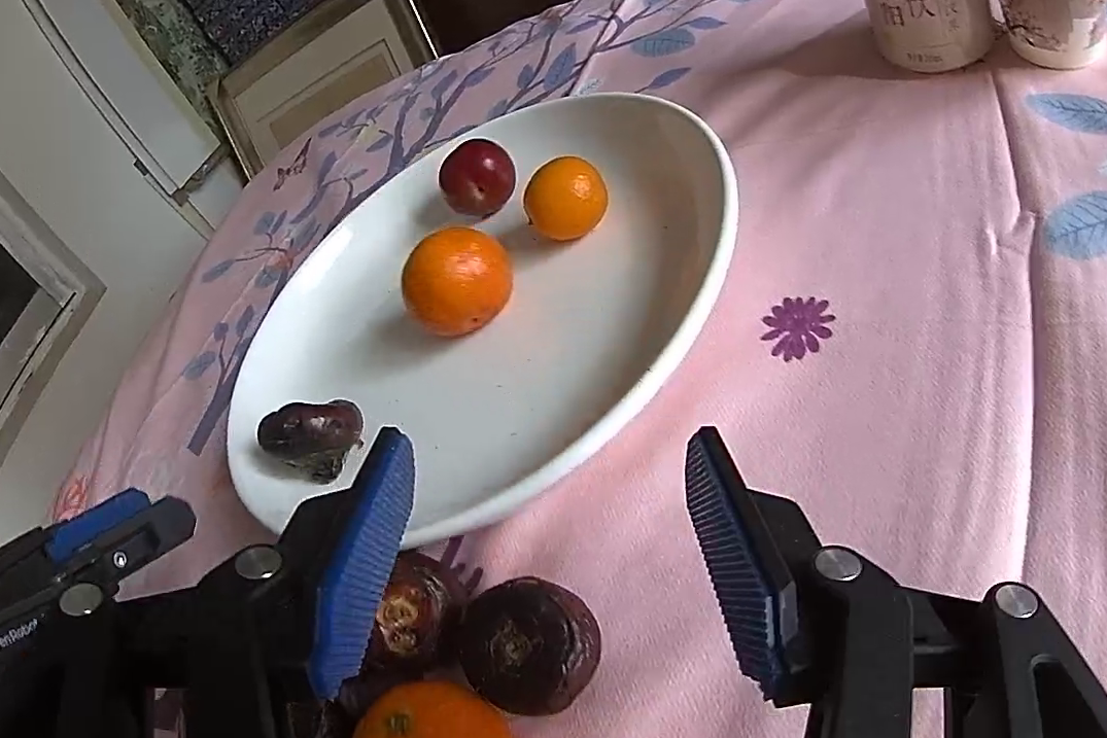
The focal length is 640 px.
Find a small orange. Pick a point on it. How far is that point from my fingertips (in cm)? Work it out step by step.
Where the fingertips would meet: pixel (557, 457), depth ≈ 12.9 cm
Small orange: pixel (458, 274), depth ≈ 25.3 cm
Forward = object depth − fingertip depth = 25.3 − 12.9 = 12.4 cm
Right of the fingertips ≈ -3.9 cm
Down from the fingertips ≈ -4.0 cm
Total distance = √(forward² + right² + down²) = √(12.4² + (-3.9)² + (-4.0)²) = 13.6 cm
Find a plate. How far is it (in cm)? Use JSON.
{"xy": [505, 409], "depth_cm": 23.7}
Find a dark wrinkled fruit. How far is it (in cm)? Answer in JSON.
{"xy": [527, 645], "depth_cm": 15.0}
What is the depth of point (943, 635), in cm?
6.5
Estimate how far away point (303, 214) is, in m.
0.52
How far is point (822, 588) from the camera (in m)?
0.07
